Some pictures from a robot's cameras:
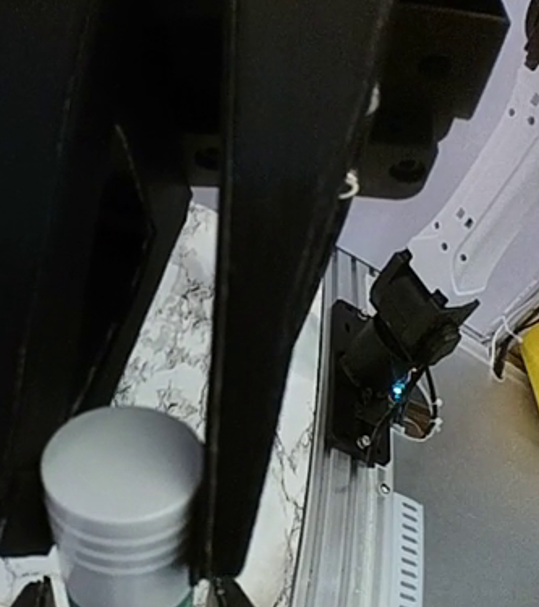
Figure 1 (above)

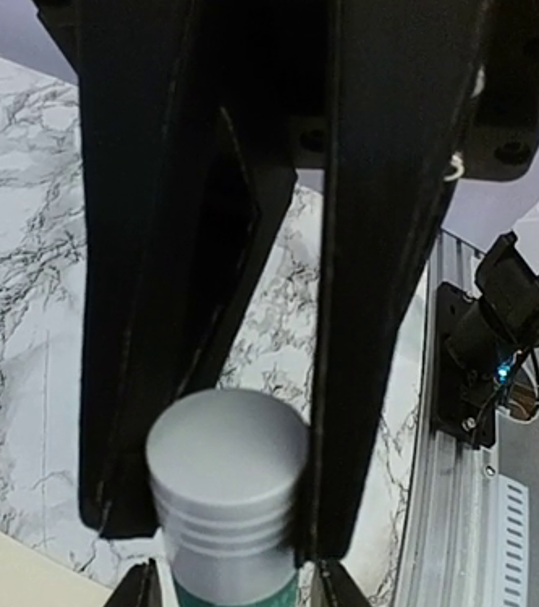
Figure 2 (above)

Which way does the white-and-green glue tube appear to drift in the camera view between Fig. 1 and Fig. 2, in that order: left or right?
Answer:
right
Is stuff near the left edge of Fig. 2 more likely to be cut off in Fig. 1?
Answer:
yes
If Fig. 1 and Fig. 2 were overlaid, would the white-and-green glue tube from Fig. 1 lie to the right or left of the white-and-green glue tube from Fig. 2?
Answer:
left
